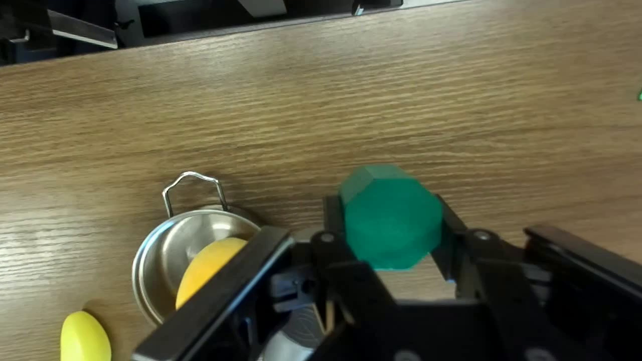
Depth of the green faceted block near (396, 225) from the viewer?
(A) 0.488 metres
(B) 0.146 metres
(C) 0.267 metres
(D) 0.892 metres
(B) 0.146 metres
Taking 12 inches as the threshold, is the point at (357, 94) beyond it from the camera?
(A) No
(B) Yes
(A) No
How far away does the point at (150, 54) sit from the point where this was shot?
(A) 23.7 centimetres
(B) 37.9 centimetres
(A) 23.7 centimetres
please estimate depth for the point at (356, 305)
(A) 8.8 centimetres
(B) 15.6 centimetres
(A) 8.8 centimetres
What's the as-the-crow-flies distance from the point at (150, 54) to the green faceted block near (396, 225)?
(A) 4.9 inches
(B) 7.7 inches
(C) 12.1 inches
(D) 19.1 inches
(B) 7.7 inches
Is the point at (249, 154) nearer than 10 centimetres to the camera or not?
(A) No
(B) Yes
(A) No
